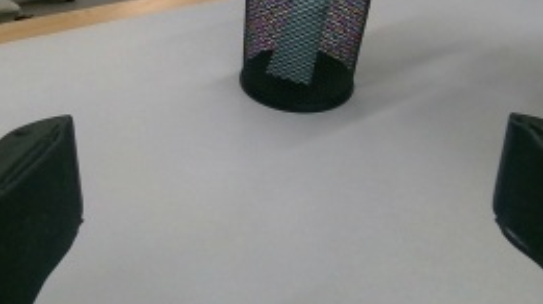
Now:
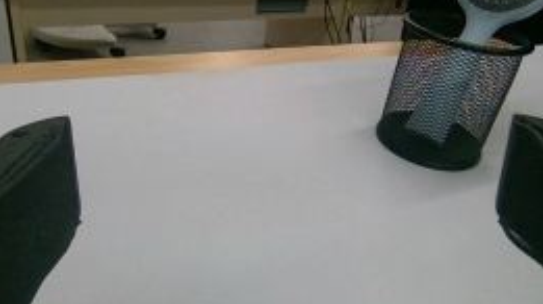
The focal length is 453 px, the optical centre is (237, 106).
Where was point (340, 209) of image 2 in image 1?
[184, 178]
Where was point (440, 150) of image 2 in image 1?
[306, 91]
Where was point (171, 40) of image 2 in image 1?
[82, 0]
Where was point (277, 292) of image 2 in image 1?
[86, 302]
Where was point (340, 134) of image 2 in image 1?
[200, 87]
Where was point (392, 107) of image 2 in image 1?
[250, 50]
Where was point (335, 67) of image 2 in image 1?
[210, 9]
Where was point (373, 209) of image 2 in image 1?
[224, 172]
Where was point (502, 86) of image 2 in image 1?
[361, 7]
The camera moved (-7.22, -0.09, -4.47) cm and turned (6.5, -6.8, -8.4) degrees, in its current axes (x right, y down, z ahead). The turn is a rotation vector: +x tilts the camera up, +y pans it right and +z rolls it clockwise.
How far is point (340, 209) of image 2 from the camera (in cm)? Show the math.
In image 1: (184, 178)
Lens distortion: small
Without the rotation = (184, 178) rotated by (-6.5, 6.8, 8.4) degrees = (223, 226)
Parallax in x = 223 - 340 = -117 px
Pixels from centre = 223 - 237 = -14 px
Depth = (focal length * move right - pixels from centre * move ahead) / parallax = (453 * (-7.22) - (-14) * (-4.47)) / (-117) = (-3270.66 - 62.58) / (-117) = -3333.24 / (-117) = 28.5 cm
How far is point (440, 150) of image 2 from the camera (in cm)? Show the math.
In image 1: (306, 91)
Lens distortion: small
Without the rotation = (306, 91) rotated by (-6.5, 6.8, 8.4) degrees = (360, 157)
Parallax in x = 360 - 440 = -80 px
Pixels from centre = 360 - 237 = 123 px
Depth = (focal length * move right - pixels from centre * move ahead) / parallax = (453 * (-7.22) - 123 * (-4.47)) / (-80) = (-3270.66 - (-549.81)) / (-80) = -2720.85 / (-80) = 34.0 cm
